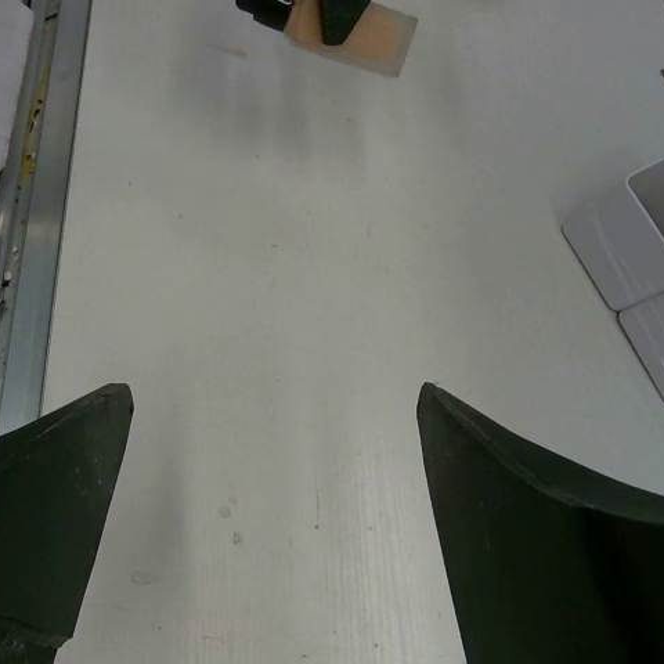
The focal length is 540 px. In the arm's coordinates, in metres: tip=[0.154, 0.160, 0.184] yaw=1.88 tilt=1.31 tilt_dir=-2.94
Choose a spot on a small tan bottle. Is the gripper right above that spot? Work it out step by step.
Small tan bottle: pixel (375, 47)
Spot straight below the gripper: (168, 484)
Error right in the picture ~ 0.071 m
Error up in the picture ~ 0.225 m
Picture right, in the arm's axes = (cos(yaw), sin(yaw)) = (cos(1.88), sin(1.88)) = (-0.304, 0.953)
Picture up, in the arm's axes = (-sin(yaw), cos(yaw)) = (-0.953, -0.304)
Move = error right * picture right + error up * picture up = 0.071 * (-0.304, 0.953) + 0.225 * (-0.953, -0.304) = (-0.236, -0.001) m
Target = tip + move = (0.154, 0.160) + (-0.236, -0.001) = (-0.082, 0.159) m
Distance to move = sqrt((-0.236)**2 + (-0.001)**2) = 0.236 m
Lined up (within 0.02 m)? 0.236 >= 0.02, so no
